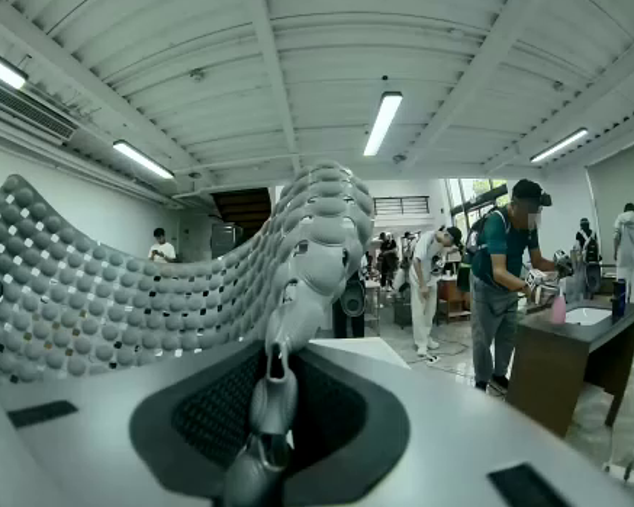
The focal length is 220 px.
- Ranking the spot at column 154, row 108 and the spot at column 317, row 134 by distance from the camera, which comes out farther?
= spot at column 317, row 134
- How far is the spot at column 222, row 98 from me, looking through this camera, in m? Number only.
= 1.78
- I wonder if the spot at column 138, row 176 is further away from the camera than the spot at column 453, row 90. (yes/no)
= yes
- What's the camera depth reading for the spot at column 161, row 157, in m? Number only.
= 2.63
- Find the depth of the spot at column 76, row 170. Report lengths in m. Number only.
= 1.80
